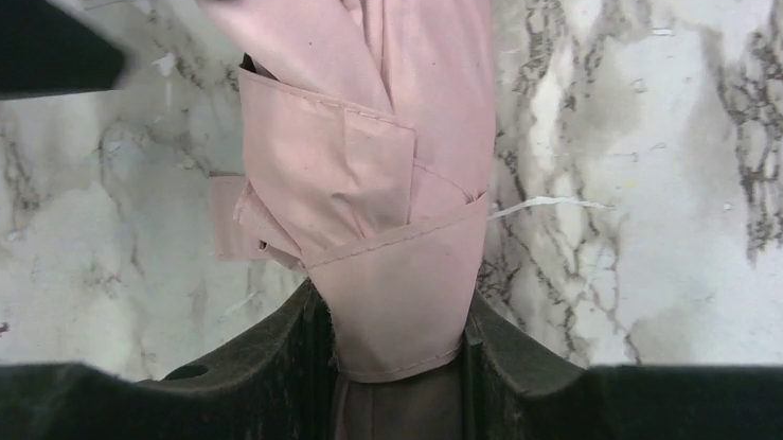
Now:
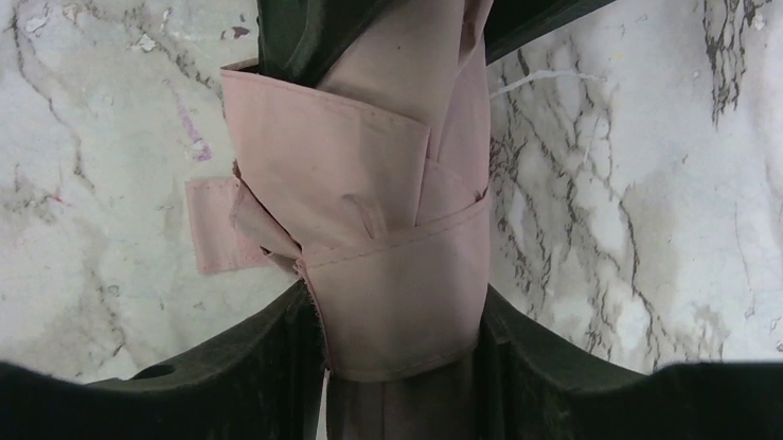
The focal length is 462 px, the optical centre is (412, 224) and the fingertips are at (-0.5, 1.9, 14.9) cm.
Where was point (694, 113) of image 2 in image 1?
[723, 249]
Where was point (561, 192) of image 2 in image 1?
[557, 319]
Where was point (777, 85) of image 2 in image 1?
out of view
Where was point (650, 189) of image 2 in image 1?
[664, 326]
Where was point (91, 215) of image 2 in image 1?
[141, 295]
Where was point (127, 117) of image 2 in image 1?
[170, 219]
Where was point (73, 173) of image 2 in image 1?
[130, 261]
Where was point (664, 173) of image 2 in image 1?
[683, 311]
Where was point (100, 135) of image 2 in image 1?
[150, 232]
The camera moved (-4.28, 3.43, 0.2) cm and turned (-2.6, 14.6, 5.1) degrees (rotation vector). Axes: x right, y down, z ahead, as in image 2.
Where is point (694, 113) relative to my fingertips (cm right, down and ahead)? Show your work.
Match in image 1: (723, 249)
Lens distortion: small
Corrected for the turn = (723, 249) rotated by (2.6, -14.6, -5.1) degrees = (574, 207)
Disparity in x = 574 - 694 = -120 px
Pixels from centre = 574 - 412 = 162 px
Depth = (focal length * move right - pixels from centre * move ahead) / disparity = (462 * (-4.28) - 162 * 0.2) / (-120) = (-1977.36 - 32.4) / (-120) = -2009.76 / (-120) = 16.7 cm
Right of the camera ~ 10.3 cm
Down from the camera ~ -4.1 cm
From the fingertips = (right, down, depth) - fingertips = (10.3, -4.1, 16.7) - (-0.5, 1.9, 14.9) = (10.8, -6.0, 1.8) cm
If I closed now, would that point be between the fingertips? no
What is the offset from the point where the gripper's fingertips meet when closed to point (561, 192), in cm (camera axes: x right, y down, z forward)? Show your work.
Match in image 1: (557, 319)
Lens distortion: small
Corrected for the turn = (557, 319) rotated by (2.6, -14.6, -5.1) degrees = (441, 286)
Disparity in x = 441 - 561 = -120 px
Pixels from centre = 441 - 412 = 29 px
Depth = (focal length * move right - pixels from centre * move ahead) / disparity = (462 * (-4.28) - 29 * 0.2) / (-120) = (-1977.36 - 5.8) / (-120) = -1983.16 / (-120) = 16.5 cm
Right of the camera = (x - centre x) * depth / focal length = (561 - 412) * 16.5 / 462 = 5.3 cm
Down from the camera = (y - centre y) * depth / focal length = (192 - 224) * 16.5 / 462 = -1.1 cm
From the fingertips = (right, down, depth) - fingertips = (5.3, -1.1, 16.5) - (-0.5, 1.9, 14.9) = (5.8, -3.0, 1.6) cm
If I closed now, would that point be between the fingertips? no
